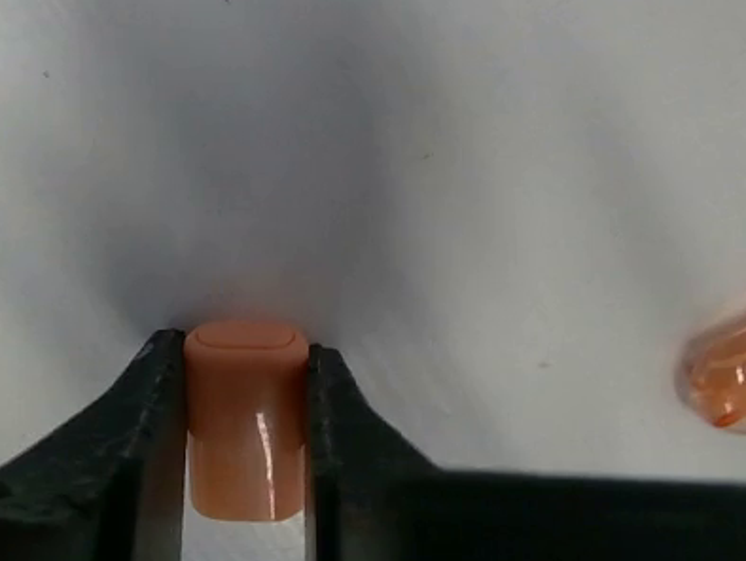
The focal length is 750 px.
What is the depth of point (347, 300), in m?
0.15
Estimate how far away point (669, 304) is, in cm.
15.0
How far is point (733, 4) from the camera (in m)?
0.13
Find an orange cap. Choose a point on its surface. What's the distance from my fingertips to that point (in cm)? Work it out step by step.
Where the fingertips would meet: pixel (249, 357), depth ≈ 14.9 cm
Orange cap: pixel (247, 427), depth ≈ 13.3 cm
Ahead = object depth − fingertip depth = 13.3 − 14.9 = -1.6 cm
Right of the fingertips ≈ 0.0 cm
Down from the fingertips ≈ 1.1 cm
Straight-line distance = √(ahead² + right² + down²) = √((-1.6)² + 0.0² + 1.1²) = 1.9 cm
